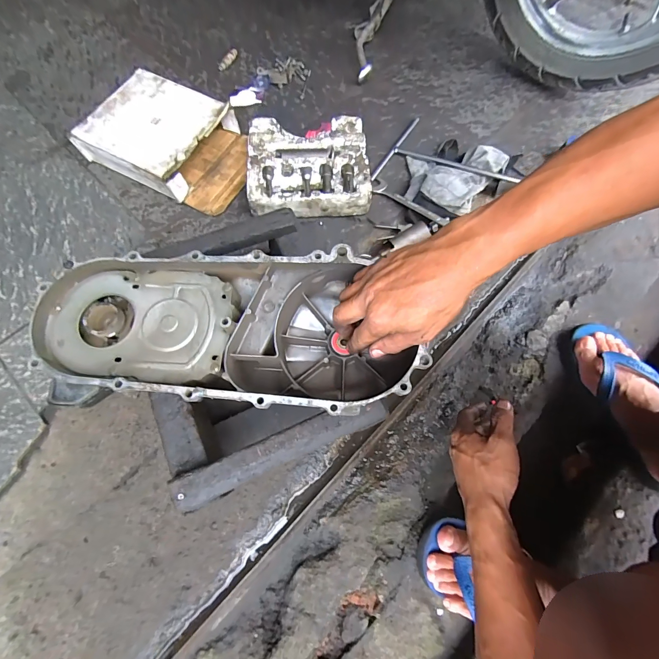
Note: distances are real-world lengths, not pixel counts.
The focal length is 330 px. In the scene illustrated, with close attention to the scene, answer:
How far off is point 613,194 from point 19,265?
809mm

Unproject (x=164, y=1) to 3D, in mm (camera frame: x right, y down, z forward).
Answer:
(-414, -824, 828)

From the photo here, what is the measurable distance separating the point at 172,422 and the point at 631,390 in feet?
2.08

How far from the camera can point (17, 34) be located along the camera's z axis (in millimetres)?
773

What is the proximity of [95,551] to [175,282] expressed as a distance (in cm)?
37.6

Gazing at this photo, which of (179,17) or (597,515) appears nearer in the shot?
(597,515)

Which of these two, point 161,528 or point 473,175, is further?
point 473,175

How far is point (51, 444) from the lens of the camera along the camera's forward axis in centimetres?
47.3

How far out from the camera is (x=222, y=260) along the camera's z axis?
14.19 inches

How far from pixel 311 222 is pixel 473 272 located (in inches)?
15.82

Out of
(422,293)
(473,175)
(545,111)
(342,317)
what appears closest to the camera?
(422,293)

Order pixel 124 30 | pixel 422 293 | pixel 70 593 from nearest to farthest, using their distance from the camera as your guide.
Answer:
1. pixel 422 293
2. pixel 70 593
3. pixel 124 30

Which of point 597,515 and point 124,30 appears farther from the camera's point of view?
point 124,30

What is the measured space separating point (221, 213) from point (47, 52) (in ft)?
2.04

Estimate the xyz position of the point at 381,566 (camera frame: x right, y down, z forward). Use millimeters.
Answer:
(71, 328, 456)

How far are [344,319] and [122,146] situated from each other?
55.5 centimetres

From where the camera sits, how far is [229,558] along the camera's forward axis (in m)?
0.45

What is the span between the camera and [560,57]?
0.65 meters

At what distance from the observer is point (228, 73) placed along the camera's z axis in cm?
74.5

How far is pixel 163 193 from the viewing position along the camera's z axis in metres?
0.62

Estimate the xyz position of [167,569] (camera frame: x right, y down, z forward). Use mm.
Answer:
(-212, 313, 431)

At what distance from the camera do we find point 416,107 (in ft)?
2.33

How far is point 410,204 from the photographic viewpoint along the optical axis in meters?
0.60
